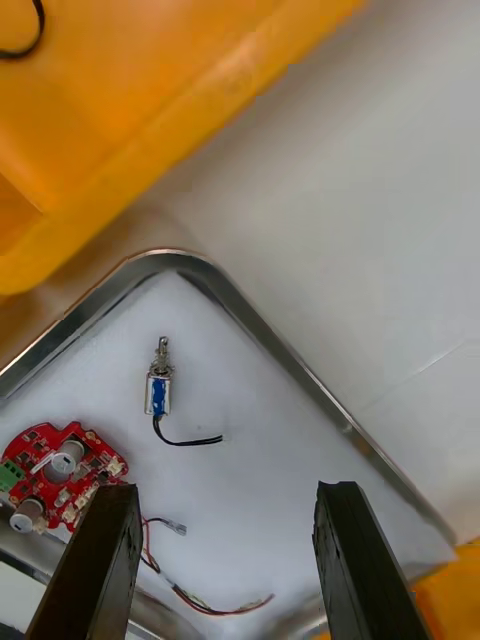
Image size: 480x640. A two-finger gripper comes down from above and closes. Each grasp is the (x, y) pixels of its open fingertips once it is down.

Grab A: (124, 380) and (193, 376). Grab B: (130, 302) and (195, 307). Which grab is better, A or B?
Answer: A

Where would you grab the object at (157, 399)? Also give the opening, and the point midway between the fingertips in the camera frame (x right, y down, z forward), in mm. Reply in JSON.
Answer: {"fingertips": [[129, 390], [188, 393]], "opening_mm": 38, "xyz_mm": [-46, 53, 254]}

